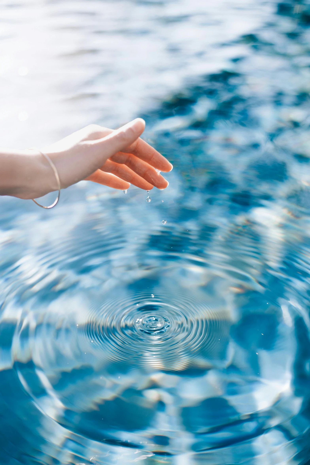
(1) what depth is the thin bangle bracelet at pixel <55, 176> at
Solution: 30.7 inches
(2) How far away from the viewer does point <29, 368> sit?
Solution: 30.6 inches
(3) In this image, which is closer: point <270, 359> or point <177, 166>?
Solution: point <270, 359>
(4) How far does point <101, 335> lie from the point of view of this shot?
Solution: 32.6 inches
